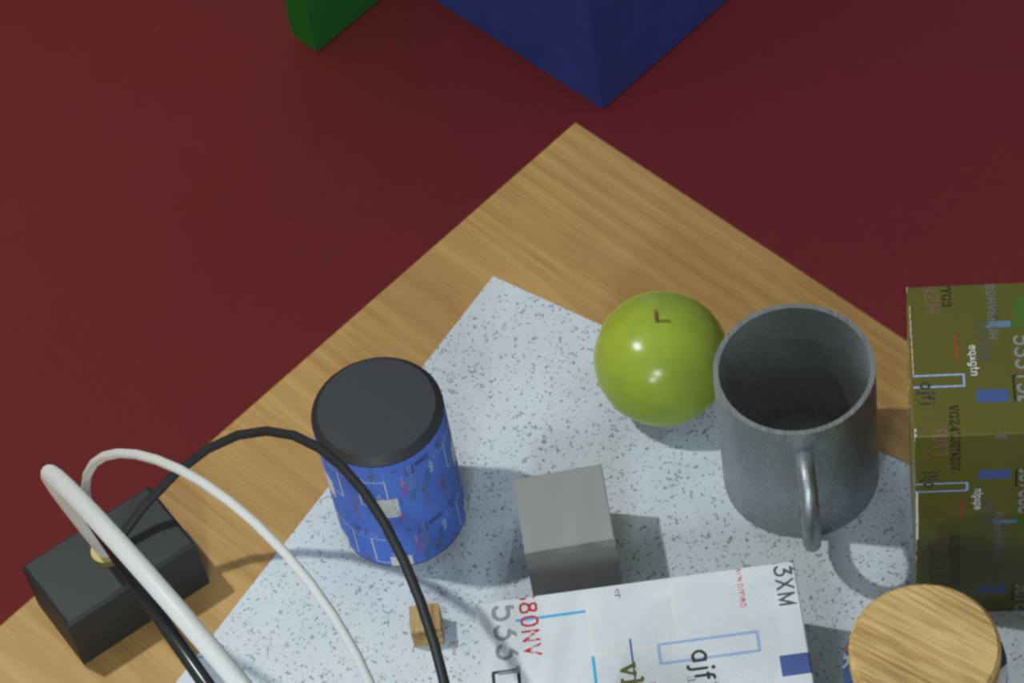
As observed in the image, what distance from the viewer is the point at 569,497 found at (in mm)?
1728

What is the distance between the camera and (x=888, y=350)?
1826 mm

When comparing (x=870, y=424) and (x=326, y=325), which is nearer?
(x=870, y=424)

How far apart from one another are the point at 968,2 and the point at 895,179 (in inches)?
8.79

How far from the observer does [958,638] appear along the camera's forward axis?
1.562 meters

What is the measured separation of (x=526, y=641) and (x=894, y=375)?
0.301 m

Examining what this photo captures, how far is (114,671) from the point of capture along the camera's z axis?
1.754 m

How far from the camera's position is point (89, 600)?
173.2 centimetres

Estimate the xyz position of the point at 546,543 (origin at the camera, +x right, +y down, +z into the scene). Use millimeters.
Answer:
(19, 112, 1712)

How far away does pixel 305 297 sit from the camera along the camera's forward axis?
2.795 meters

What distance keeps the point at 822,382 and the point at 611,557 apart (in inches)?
6.47

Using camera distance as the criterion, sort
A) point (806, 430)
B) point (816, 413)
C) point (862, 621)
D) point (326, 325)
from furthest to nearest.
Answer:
point (326, 325)
point (816, 413)
point (806, 430)
point (862, 621)

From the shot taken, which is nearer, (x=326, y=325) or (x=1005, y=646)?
(x=1005, y=646)

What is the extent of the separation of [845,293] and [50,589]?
3.769ft

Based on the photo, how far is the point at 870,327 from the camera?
6.029 feet

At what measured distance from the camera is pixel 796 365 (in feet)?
5.800

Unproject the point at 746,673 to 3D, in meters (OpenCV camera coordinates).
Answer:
(0.124, 0.175, 1.633)

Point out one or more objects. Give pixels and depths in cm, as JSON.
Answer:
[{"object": "cube", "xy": [567, 530], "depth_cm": 171.6}, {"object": "can", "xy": [391, 457], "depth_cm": 168.7}]
